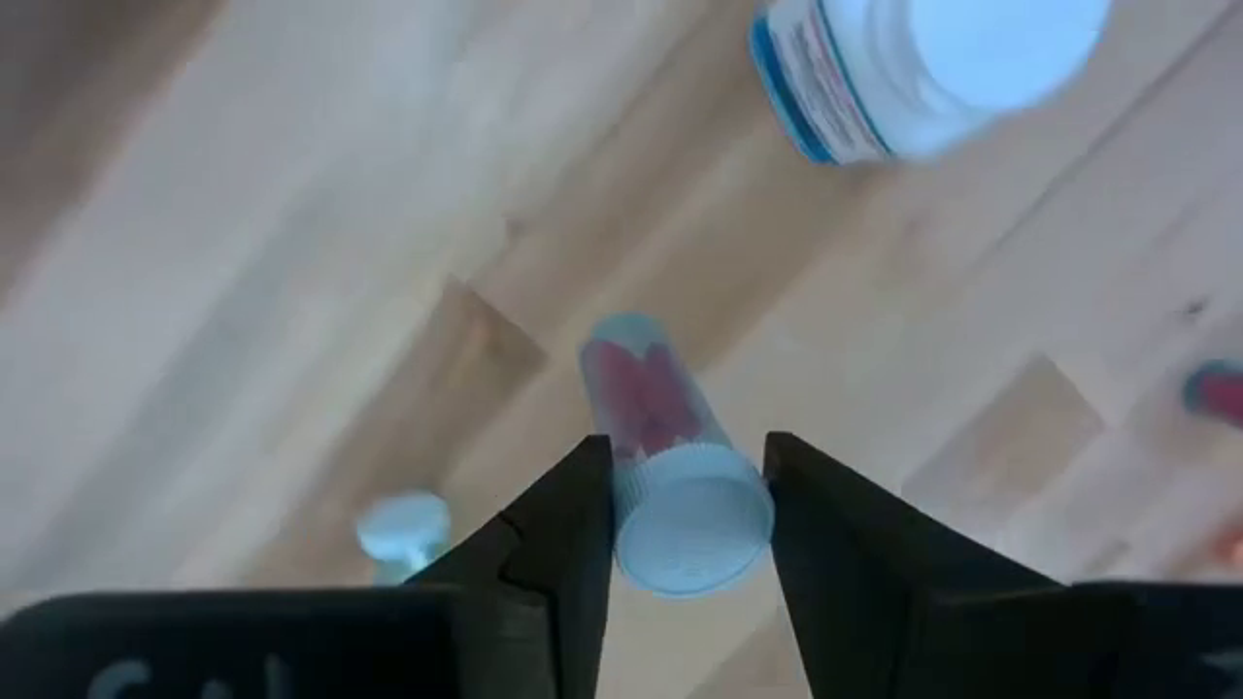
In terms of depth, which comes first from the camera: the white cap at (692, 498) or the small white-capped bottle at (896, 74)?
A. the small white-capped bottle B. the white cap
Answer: B
